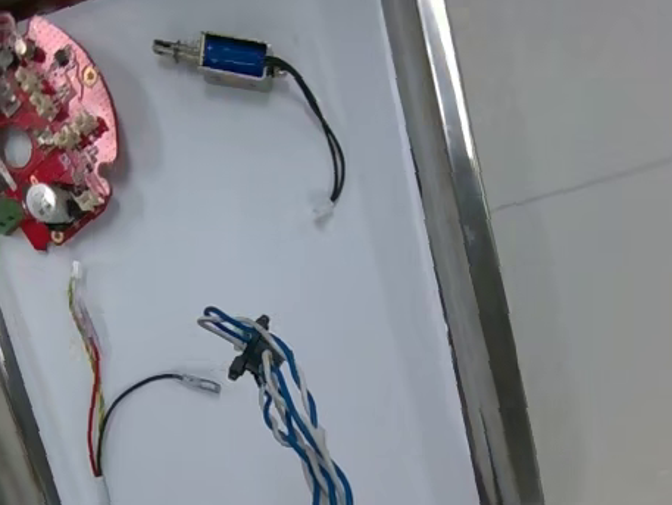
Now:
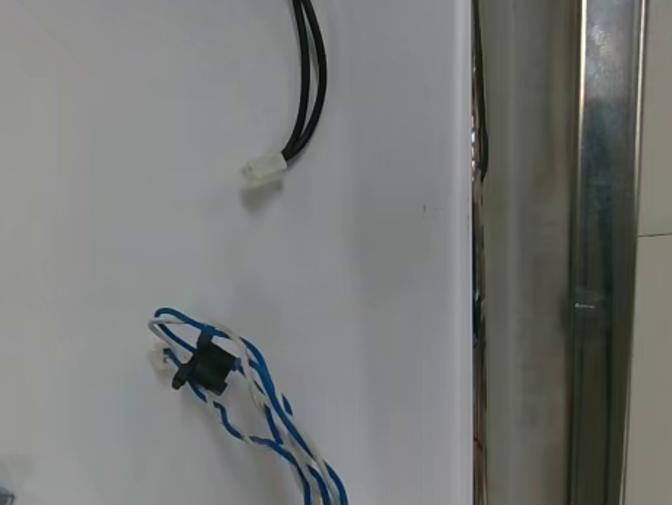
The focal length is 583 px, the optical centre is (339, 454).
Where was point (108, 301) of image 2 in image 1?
[257, 280]
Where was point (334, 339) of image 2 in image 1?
[366, 280]
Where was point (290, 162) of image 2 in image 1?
[335, 202]
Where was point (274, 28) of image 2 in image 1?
[318, 144]
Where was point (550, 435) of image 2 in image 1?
[473, 300]
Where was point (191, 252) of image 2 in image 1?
[293, 250]
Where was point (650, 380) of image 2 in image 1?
[534, 274]
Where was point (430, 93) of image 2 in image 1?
[393, 157]
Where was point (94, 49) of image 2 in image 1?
[241, 169]
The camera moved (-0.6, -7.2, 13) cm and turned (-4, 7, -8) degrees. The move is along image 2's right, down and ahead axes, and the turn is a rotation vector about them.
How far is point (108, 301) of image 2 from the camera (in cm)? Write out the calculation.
Match in image 1: (257, 280)
Lens distortion: small
Corrected for the turn = (257, 280) rotated by (4, -7, 8) degrees = (209, 215)
Shift in x = 209 - 108 = 101 px
Pixels from centre = 209 - 339 = -130 px
Depth = (focal length * move right - pixels from centre * move ahead) / shift = (583 * (-0.6) - (-130) * 13) / 101 = (-349.8 - (-1690)) / 101 = 1340.2 / 101 = 13.3 cm
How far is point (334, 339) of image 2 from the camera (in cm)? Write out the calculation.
Match in image 1: (366, 280)
Lens distortion: small
Corrected for the turn = (366, 280) rotated by (4, -7, 8) degrees = (322, 236)
Shift in y = 236 - 339 = -103 px
Pixels from centre = 236 - 454 = -218 px
Depth = (focal length * move down - pixels from centre * move ahead) / shift = (583 * (-7.2) - (-218) * 13) / (-103) = (-4197.6 - (-2834)) / (-103) = -1363.6 / (-103) = 13.2 cm
